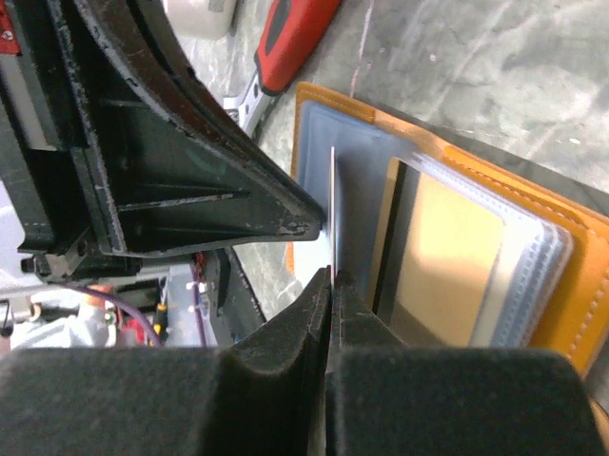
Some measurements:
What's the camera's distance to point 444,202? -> 110 millimeters
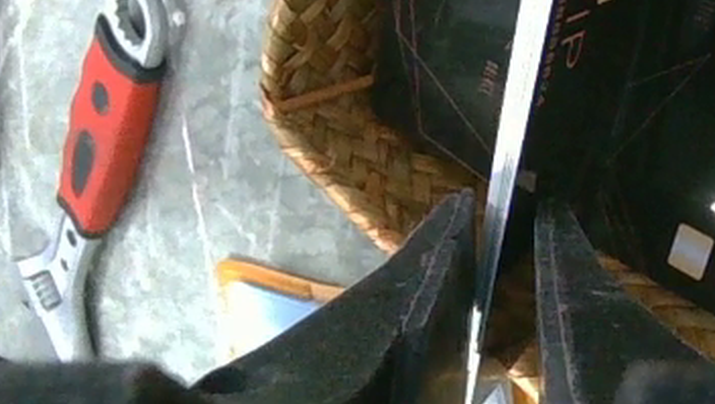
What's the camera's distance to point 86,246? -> 428 millimeters
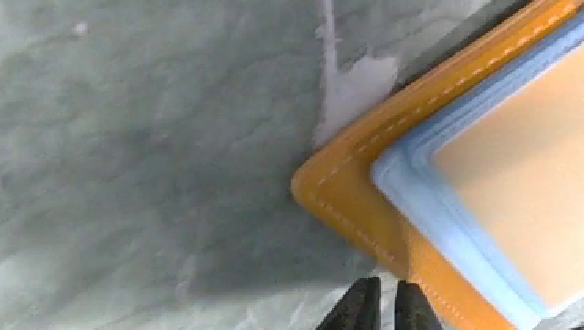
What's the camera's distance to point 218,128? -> 111 millimeters
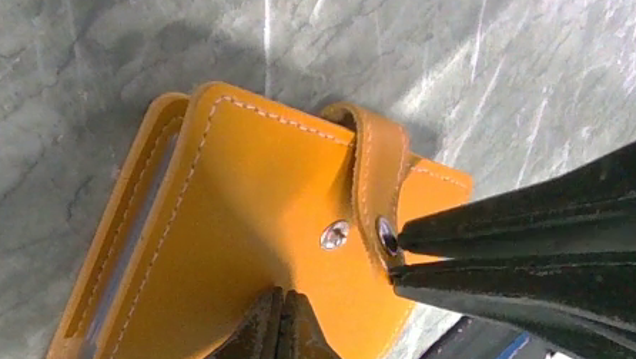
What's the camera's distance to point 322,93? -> 153 millimeters
